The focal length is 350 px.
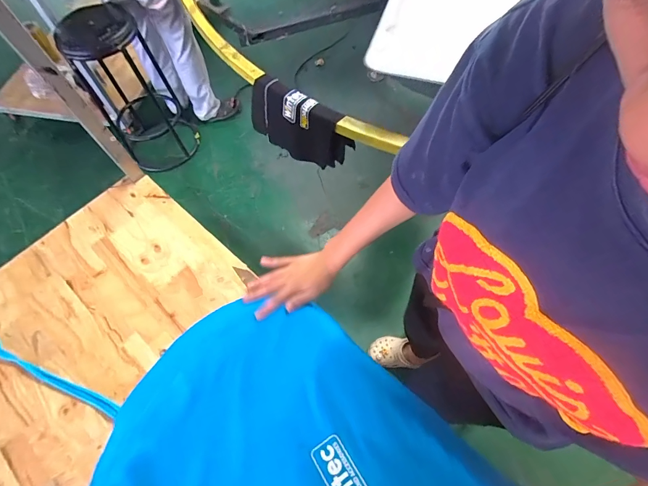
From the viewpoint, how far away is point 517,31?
0.244m

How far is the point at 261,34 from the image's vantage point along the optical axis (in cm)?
167.2

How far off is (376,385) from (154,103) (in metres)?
1.837

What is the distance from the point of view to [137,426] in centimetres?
55.7

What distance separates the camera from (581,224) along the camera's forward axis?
23.0 cm

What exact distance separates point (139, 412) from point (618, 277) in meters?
0.642

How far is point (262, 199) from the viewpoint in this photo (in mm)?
1783

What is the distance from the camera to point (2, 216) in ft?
5.740

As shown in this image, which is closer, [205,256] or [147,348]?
[147,348]

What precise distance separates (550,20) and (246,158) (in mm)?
1791

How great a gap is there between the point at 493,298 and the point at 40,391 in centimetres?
73.9

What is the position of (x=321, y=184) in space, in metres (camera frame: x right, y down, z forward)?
(-0.011, -0.305, 1.853)

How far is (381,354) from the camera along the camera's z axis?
1332 mm

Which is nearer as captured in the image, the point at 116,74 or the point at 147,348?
the point at 147,348

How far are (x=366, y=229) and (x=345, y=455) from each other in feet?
1.163

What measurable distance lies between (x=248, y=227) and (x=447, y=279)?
1.434 meters

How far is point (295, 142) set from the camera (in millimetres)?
1161

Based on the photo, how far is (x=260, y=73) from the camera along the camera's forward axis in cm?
113.2

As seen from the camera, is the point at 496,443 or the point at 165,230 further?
the point at 496,443

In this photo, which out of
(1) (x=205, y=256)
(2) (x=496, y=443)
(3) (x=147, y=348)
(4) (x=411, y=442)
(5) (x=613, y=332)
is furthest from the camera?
(2) (x=496, y=443)

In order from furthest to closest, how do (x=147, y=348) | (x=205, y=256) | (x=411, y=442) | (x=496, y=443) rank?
(x=496, y=443)
(x=205, y=256)
(x=147, y=348)
(x=411, y=442)

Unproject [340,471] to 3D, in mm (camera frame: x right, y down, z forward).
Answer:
(24, 339, 525)

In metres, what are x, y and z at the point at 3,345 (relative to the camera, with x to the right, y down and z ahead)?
(-0.591, 0.189, 0.652)
